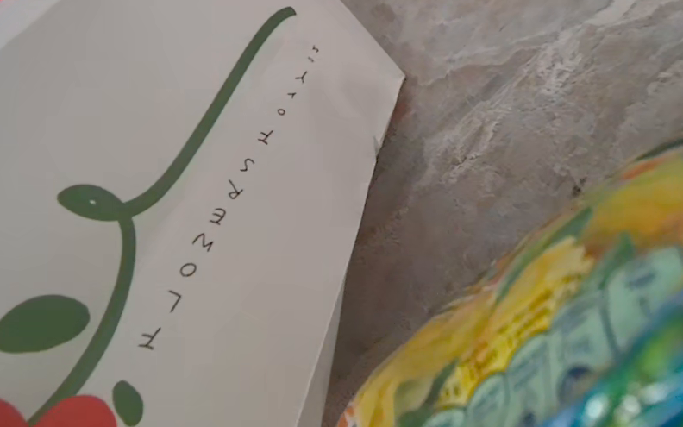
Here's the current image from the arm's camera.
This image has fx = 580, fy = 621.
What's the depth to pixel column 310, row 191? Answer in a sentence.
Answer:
Judging by eye, pixel column 310, row 191 is 196 mm from the camera.
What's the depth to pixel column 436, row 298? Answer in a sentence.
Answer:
Judging by eye, pixel column 436, row 298 is 238 mm from the camera.
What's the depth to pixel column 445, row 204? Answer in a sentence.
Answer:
Judging by eye, pixel column 445, row 204 is 241 mm from the camera.
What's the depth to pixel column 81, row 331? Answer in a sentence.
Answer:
Judging by eye, pixel column 81, row 331 is 140 mm from the camera.
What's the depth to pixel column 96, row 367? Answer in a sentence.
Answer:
Judging by eye, pixel column 96, row 367 is 140 mm from the camera.
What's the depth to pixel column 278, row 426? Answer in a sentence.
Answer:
Judging by eye, pixel column 278, row 426 is 161 mm from the camera.
